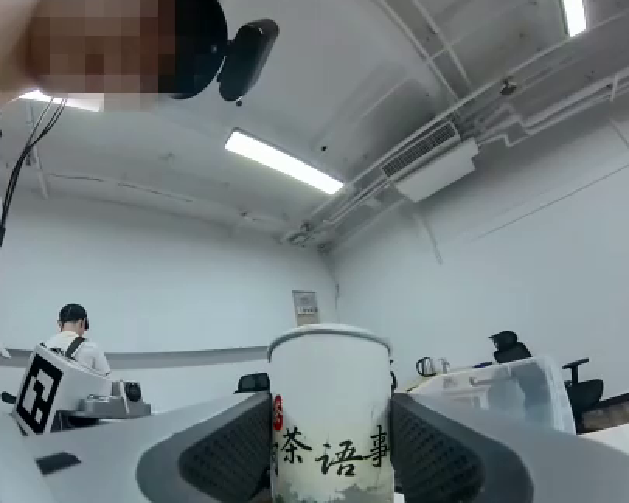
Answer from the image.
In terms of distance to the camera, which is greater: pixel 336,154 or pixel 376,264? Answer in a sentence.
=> Pixel 376,264, it's more distant.
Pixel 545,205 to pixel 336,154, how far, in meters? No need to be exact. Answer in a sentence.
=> It comes to 2.4 m.
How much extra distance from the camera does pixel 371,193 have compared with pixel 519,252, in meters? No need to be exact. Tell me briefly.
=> Around 1.0 m deeper.
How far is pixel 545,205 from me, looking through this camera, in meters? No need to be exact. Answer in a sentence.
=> That's 1.8 m.
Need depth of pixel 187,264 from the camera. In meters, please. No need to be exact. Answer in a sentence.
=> Pixel 187,264 sits about 2.4 m away.
